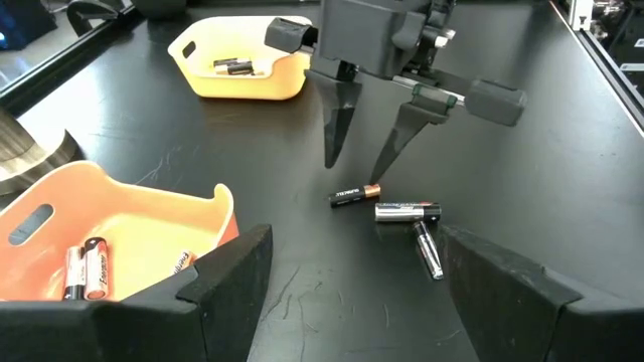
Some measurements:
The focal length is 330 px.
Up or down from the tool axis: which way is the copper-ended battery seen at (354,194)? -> down
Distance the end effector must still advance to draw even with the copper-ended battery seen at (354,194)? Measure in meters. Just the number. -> 0.164
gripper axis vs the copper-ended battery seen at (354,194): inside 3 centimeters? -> no
